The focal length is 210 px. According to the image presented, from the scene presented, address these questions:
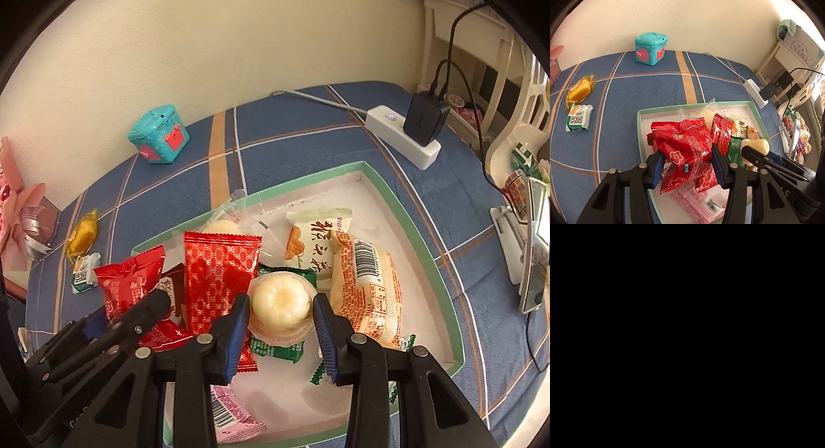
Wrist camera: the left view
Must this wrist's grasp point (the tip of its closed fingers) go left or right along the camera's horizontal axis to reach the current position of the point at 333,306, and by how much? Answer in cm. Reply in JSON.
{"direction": "right", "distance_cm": 3.8}

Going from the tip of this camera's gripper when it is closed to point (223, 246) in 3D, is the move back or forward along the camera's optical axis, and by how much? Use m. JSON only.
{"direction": "forward", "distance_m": 0.026}

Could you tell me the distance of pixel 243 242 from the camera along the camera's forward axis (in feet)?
0.52

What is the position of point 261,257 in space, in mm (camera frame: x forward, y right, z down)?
(211, -16, 14)

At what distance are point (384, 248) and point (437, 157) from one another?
0.19 meters

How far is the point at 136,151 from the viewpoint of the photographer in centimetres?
36.7

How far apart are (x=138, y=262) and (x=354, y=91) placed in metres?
0.45

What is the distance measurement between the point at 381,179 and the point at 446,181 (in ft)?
0.42

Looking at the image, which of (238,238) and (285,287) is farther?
(238,238)

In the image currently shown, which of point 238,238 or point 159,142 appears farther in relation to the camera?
point 159,142

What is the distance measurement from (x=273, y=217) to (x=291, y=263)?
2.61 inches

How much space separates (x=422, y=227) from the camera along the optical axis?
0.637 feet

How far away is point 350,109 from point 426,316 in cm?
32.5

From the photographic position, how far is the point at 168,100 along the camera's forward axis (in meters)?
0.30

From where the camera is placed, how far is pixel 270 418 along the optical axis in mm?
144

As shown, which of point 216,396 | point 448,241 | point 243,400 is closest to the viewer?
point 216,396

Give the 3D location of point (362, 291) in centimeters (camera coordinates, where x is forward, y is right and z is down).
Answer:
(13.0, 5.5, 3.2)

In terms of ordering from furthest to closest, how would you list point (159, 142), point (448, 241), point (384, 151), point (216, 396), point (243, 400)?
point (159, 142) > point (384, 151) > point (448, 241) > point (243, 400) > point (216, 396)

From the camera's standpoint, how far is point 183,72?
0.871 feet

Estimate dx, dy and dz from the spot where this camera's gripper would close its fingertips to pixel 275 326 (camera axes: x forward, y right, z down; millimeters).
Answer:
(-26, -3, 7)

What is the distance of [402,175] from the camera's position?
0.23m

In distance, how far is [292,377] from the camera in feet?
0.52

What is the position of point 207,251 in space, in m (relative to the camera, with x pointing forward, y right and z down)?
(0.152, -0.053, 0.007)

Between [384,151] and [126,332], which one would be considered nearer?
[126,332]

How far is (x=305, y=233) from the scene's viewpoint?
189 millimetres

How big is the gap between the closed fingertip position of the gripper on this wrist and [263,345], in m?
0.05

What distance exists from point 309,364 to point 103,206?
0.44 meters
